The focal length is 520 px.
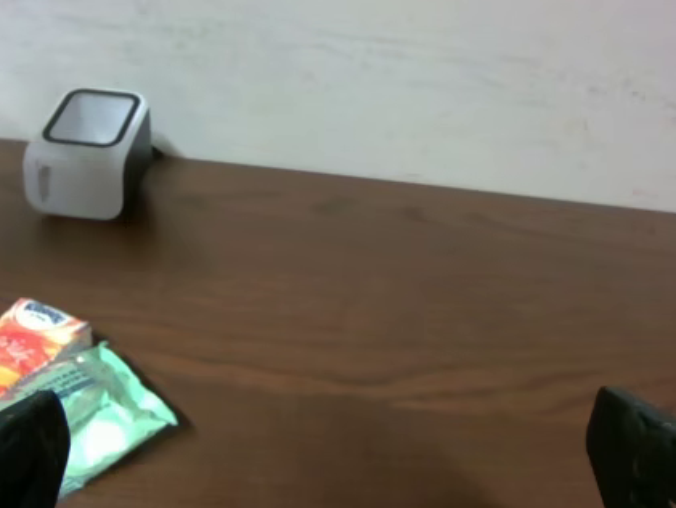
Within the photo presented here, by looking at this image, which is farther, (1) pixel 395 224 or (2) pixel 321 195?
(2) pixel 321 195

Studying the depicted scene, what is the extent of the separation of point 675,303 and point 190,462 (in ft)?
1.339

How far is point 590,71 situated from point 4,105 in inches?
24.71

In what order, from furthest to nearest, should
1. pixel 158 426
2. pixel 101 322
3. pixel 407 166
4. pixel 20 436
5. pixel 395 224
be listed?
pixel 407 166
pixel 395 224
pixel 101 322
pixel 158 426
pixel 20 436

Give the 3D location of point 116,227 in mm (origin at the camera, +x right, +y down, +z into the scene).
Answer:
(-196, -24, 454)

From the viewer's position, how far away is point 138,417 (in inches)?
9.77

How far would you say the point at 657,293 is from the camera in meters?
0.456

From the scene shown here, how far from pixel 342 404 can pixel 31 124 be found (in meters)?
0.494

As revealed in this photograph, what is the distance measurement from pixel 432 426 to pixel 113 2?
0.491 metres

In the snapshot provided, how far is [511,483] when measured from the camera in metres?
0.279

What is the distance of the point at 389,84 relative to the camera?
54.4 centimetres

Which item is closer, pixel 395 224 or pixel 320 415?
pixel 320 415

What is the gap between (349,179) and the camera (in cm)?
58.8

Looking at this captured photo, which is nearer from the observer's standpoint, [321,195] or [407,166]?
[321,195]

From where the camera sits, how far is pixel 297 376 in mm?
327

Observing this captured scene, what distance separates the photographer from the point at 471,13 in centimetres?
50.8

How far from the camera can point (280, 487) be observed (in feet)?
0.856

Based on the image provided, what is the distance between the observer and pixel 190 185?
0.535 meters

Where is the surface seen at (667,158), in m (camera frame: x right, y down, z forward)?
(0.361, -0.105, 0.580)

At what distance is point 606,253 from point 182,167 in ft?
1.460

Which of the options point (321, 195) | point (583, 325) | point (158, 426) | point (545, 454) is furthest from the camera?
point (321, 195)

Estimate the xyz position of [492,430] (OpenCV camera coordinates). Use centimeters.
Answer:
(9.0, 10.3, 30.8)

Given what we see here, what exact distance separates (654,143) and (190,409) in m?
0.549
